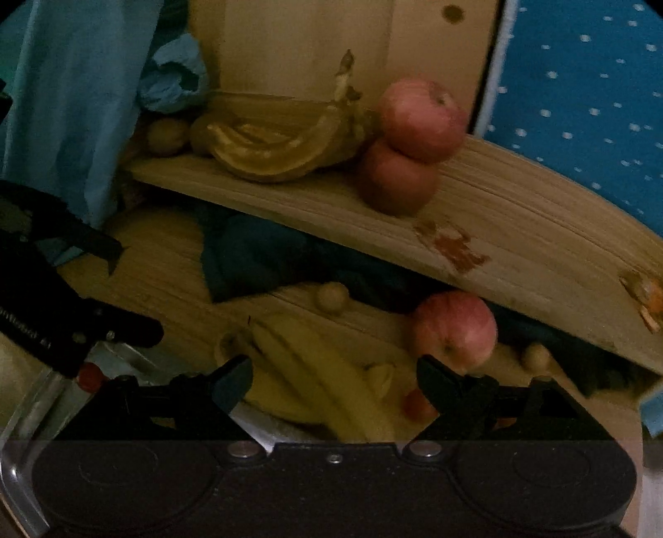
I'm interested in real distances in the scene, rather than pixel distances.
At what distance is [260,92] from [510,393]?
1.181 feet

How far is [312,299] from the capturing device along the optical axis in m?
0.269

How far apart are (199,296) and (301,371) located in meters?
0.149

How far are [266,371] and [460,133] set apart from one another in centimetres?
21.1

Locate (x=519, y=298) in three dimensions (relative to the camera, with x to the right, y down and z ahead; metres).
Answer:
(0.137, 0.010, 0.202)

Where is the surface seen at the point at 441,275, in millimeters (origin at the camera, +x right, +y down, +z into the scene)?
(77, -7, 218)

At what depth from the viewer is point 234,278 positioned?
0.835ft

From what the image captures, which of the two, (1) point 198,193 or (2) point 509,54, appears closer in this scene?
(2) point 509,54

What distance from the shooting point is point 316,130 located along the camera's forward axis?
22.7cm

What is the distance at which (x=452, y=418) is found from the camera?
0.227 feet

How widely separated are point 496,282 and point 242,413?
0.661 ft

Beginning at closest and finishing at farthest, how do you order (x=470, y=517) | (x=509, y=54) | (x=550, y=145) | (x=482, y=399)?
(x=470, y=517), (x=482, y=399), (x=509, y=54), (x=550, y=145)

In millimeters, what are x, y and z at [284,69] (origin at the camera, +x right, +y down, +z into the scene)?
(-55, -232, 271)

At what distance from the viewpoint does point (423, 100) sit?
0.178 m

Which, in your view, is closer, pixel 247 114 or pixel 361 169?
pixel 361 169

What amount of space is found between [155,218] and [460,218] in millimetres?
342

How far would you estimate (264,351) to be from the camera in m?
0.182

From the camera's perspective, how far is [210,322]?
9.53 inches

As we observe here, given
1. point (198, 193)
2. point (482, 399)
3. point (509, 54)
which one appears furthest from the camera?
point (198, 193)

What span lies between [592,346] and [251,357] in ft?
0.958

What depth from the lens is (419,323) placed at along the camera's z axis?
208 mm

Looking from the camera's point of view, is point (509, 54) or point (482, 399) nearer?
point (482, 399)

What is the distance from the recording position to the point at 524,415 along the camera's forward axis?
65mm
